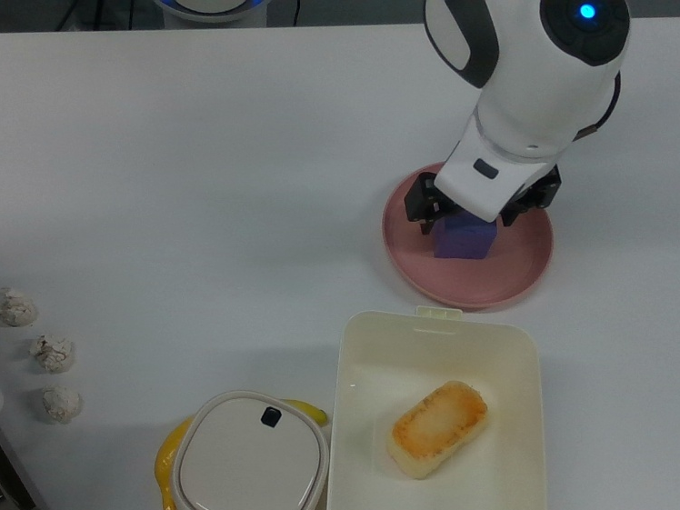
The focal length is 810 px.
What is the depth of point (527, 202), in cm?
86.2
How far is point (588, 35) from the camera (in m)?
0.576
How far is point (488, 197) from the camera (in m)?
0.700
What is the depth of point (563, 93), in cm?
60.2
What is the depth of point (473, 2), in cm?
63.0
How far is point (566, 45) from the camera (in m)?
0.575
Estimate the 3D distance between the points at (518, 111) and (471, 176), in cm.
8.0
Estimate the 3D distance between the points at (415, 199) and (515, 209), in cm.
11.0
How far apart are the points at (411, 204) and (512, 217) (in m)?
0.119
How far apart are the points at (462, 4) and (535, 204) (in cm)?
28.9
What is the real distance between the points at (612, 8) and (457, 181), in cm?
18.0
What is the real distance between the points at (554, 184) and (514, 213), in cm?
7.0
